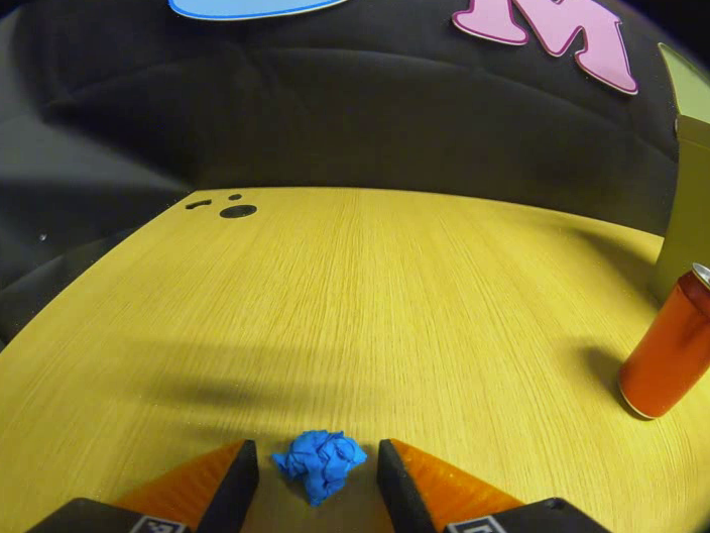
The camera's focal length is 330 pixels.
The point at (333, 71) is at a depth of 38.1 centimetres.
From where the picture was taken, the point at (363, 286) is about 27.1 centimetres away.
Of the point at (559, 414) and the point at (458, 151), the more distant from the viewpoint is the point at (458, 151).
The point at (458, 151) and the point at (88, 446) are 57.2 centimetres apart.
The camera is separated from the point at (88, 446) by 10.1 centimetres.
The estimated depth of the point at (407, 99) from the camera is 41.1 centimetres.
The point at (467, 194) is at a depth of 53.2 centimetres.
